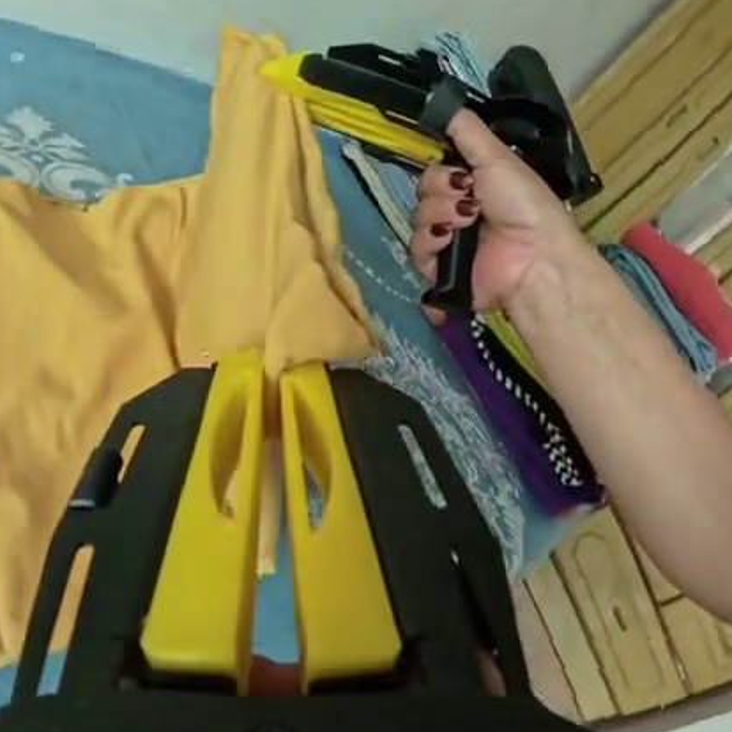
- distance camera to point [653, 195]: 1.39 m
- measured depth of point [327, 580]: 0.07 m
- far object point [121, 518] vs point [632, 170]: point [632, 170]
